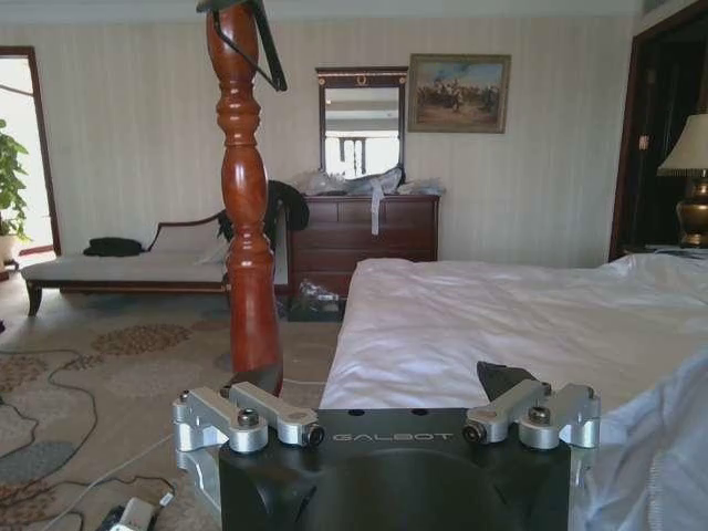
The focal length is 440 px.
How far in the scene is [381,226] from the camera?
3347 millimetres

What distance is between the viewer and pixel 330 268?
11.231ft

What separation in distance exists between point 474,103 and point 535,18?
81.3cm

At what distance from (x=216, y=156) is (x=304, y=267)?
4.273ft

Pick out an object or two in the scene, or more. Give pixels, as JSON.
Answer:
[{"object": "hanger", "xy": [246, 33]}]

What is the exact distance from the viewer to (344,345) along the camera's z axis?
971 millimetres

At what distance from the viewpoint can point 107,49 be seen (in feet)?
11.92

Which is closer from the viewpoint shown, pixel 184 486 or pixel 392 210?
pixel 184 486

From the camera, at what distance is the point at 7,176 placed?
4.80 metres

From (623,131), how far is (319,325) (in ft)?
9.80

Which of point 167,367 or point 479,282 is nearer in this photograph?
point 479,282

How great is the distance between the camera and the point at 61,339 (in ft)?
9.08

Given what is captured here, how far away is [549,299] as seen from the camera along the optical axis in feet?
4.34

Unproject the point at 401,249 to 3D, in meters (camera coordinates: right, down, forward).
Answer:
(0.351, -0.172, 3.379)

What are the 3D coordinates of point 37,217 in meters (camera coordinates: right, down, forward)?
(-3.729, -0.637, 5.058)

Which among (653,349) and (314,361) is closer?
(653,349)

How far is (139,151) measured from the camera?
12.413 feet

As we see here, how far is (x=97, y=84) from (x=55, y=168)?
83.7 centimetres
